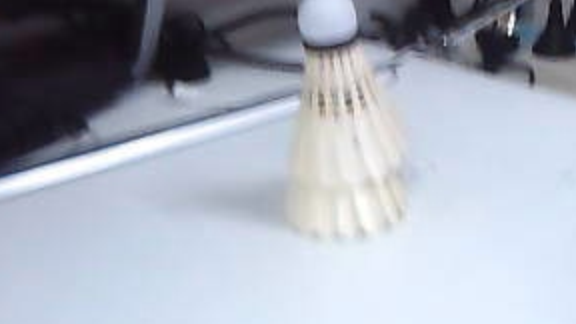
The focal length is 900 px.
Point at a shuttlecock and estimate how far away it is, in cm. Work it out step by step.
Pixel: (349, 145)
Edge pixels: (299, 111), (393, 111)
Apparent size = 393 - 299 = 94 px
Actual size ≈ 4.4 cm
Depth = focal length × actual size / apparent size = 900 × 4.4 / 94 = 42.1 cm
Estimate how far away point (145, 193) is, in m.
0.490
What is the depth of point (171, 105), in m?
0.606
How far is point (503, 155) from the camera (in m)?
0.516
